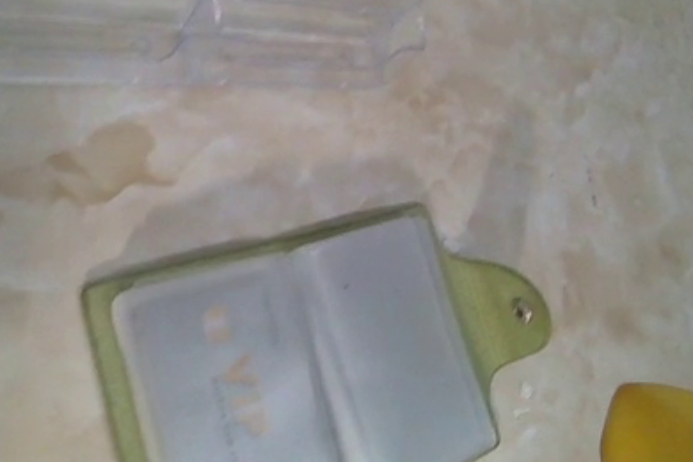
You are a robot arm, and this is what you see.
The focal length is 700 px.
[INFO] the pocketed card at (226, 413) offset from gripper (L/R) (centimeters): 0.9 to the left
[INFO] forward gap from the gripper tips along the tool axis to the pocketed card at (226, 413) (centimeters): 9.9
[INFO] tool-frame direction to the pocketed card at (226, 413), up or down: down
